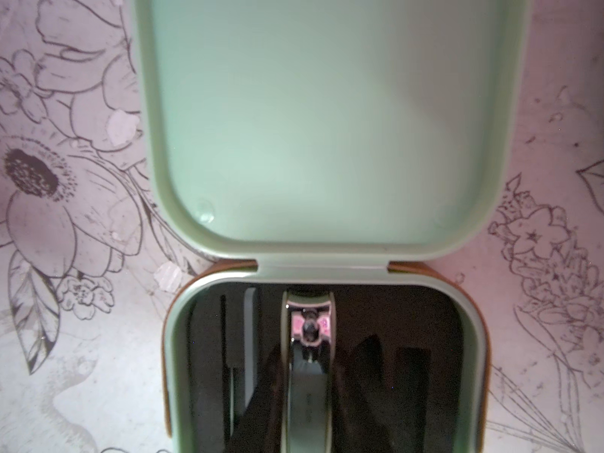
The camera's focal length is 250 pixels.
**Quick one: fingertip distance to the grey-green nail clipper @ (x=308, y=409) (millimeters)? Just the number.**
28

